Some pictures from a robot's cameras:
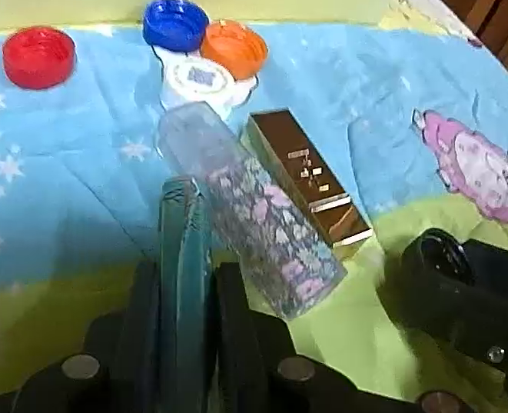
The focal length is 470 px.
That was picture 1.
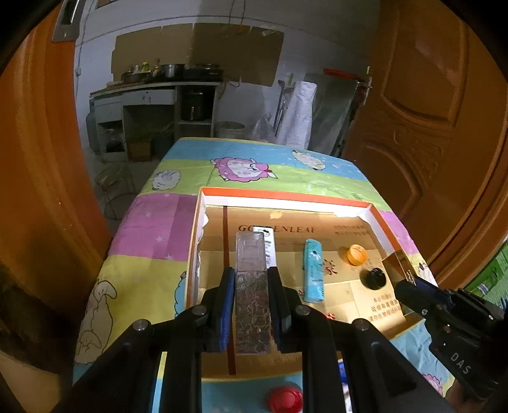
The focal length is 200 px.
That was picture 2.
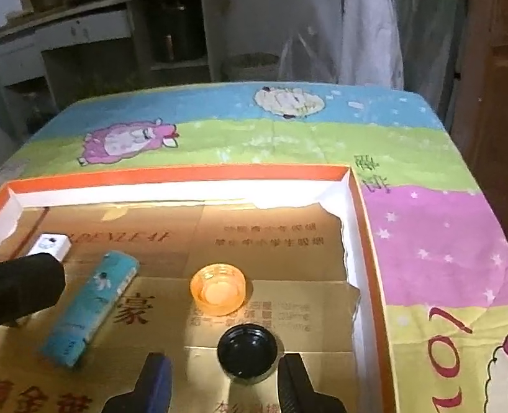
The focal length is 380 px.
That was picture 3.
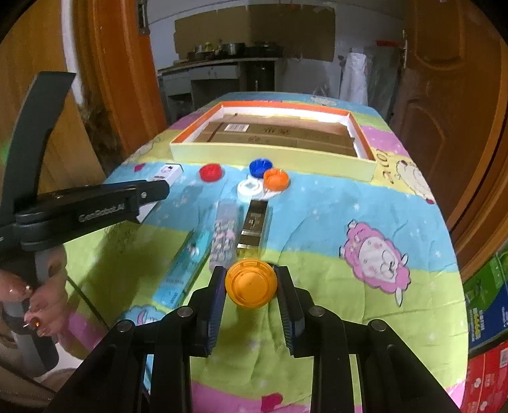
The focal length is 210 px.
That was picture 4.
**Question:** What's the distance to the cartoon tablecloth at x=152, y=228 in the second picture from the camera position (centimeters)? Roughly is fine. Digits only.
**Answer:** 23

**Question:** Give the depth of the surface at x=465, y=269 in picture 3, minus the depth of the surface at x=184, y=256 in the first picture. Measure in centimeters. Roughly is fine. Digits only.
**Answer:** 12

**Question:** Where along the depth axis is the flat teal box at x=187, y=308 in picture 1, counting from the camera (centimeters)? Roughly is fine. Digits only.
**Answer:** 11

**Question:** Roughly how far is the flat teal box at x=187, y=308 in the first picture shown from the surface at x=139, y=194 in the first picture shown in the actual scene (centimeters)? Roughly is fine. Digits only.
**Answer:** 6

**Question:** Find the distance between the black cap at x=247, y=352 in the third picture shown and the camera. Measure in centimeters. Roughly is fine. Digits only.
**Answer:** 18

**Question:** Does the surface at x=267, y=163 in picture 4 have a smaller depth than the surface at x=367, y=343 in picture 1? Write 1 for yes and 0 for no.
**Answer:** 0

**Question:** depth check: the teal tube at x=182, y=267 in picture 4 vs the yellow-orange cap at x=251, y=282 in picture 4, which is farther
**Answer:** teal tube

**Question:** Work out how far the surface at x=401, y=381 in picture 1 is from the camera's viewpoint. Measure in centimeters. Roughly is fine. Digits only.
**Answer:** 14

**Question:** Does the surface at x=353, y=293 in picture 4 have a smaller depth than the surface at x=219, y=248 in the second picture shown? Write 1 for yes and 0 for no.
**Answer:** 1

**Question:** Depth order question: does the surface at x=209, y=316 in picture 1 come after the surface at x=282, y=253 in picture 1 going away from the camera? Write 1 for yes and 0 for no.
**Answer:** 0

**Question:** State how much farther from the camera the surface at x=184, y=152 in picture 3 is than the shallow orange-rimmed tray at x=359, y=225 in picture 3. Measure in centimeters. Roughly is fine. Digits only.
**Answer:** 14

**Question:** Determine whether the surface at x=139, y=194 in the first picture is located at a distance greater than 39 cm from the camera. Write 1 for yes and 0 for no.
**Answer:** 0

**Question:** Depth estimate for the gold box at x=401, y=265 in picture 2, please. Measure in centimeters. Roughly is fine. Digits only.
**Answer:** 13

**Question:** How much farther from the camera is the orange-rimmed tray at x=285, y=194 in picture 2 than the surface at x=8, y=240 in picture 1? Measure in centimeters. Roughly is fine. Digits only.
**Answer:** 15

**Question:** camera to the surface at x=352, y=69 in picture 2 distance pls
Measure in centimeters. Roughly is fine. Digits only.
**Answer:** 148

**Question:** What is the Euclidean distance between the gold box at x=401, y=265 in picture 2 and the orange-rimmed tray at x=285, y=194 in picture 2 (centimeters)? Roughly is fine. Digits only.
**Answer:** 19

